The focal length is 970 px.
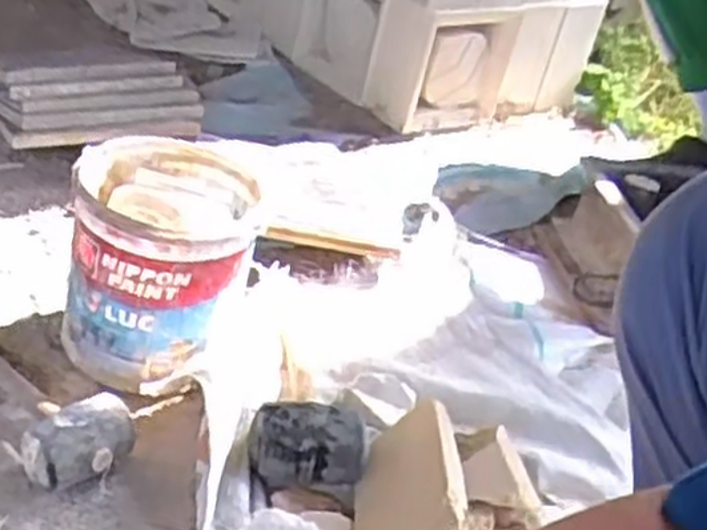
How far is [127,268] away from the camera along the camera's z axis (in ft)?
2.775

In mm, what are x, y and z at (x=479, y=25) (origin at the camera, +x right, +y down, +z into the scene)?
(203, -388, 1601)

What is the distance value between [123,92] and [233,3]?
468 mm

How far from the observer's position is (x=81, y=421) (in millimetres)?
791

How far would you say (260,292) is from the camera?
106.0 centimetres

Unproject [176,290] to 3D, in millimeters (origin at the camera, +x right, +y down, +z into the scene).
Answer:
(-158, 23, 861)

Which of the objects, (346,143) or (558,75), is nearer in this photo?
(346,143)

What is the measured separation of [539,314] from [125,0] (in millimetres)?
930

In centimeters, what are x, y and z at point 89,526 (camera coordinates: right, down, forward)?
(-21.4, 21.3, 78.1)

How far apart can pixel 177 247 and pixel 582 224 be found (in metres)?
0.736

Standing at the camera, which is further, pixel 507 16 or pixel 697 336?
pixel 507 16

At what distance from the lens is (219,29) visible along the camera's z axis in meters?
1.677

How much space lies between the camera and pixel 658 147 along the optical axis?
2051mm

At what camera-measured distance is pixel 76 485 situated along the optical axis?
807mm

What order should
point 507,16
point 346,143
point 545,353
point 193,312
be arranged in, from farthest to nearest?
point 507,16 > point 346,143 > point 545,353 > point 193,312

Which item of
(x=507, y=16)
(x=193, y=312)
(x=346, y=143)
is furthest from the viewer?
(x=507, y=16)

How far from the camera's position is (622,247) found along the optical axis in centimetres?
132.5

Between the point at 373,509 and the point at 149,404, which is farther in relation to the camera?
the point at 149,404

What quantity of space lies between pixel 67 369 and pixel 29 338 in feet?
0.165

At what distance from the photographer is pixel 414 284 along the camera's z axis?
120.7 cm

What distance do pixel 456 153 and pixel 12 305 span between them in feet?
2.984

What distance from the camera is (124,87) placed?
125.5cm

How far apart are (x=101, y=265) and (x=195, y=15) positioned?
0.957 metres
